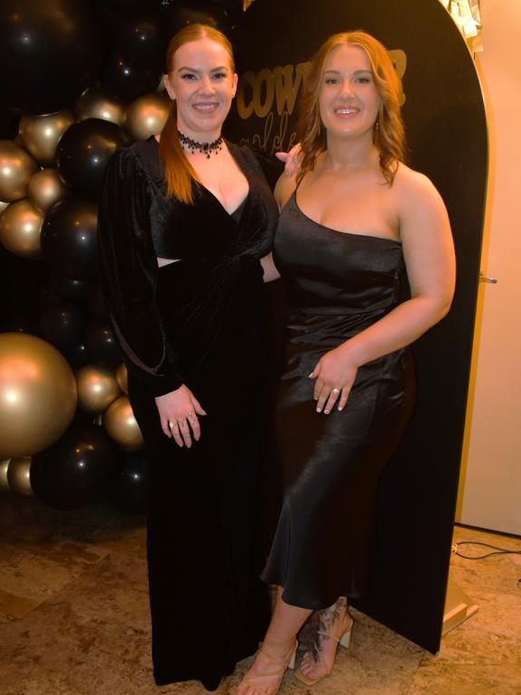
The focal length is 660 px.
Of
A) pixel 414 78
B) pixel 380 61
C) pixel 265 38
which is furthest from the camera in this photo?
pixel 265 38

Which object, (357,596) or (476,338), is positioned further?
(476,338)

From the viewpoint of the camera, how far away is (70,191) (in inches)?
95.6

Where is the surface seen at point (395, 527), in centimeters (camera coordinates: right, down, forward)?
(42, 56, 207)

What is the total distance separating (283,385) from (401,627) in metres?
0.96

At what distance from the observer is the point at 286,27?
218cm

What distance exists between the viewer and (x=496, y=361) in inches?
104

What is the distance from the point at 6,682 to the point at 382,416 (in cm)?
131

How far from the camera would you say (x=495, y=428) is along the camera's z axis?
271 cm

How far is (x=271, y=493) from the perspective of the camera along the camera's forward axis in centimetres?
177

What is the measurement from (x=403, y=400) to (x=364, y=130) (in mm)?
680

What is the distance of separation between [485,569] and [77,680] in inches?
59.7

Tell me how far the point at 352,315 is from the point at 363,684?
3.56 ft

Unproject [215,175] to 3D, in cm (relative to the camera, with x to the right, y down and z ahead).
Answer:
(-11, -43, 164)

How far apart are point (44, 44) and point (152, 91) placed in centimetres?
47

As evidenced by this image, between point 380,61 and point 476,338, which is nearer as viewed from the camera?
point 380,61

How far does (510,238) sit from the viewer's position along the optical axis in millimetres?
2524

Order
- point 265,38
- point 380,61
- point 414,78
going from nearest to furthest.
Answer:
1. point 380,61
2. point 414,78
3. point 265,38

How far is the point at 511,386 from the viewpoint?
265 cm

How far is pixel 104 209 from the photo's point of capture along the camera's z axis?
5.08 ft

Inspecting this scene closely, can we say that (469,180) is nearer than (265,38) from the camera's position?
Yes

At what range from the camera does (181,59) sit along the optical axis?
5.11 ft

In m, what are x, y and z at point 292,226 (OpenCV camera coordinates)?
(0.08, -0.30, 1.63)
